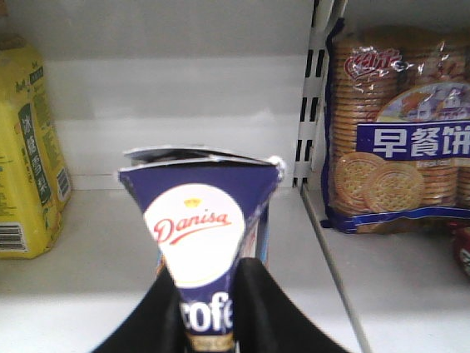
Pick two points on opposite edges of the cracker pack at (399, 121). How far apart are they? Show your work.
True size ≈ 18.1 cm
Edge pixels: (399, 27), (399, 231)
Size in the image = 231 - 27 = 204 px
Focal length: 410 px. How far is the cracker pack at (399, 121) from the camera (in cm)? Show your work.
Depth = focal length × true size / size in the image = 410 × 18.1 / 204 = 36.4 cm
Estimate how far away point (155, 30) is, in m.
0.399
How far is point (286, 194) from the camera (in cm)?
47.1
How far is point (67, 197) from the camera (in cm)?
45.9
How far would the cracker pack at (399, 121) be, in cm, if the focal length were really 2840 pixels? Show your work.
Depth = focal length × true size / size in the image = 2840 × 18.1 / 204 = 252.0 cm
